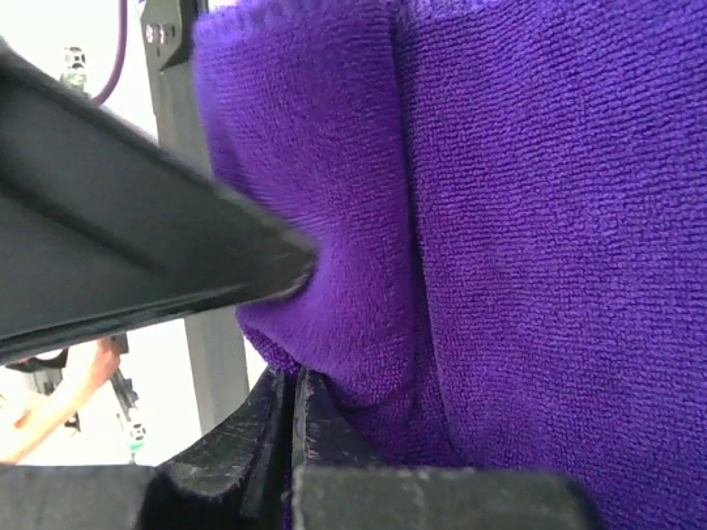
**Question:** How far off are the gripper fingertips from the purple towel seen at (499, 169)?
a: 13.0 centimeters
b: 7.8 centimeters
**Answer:** b

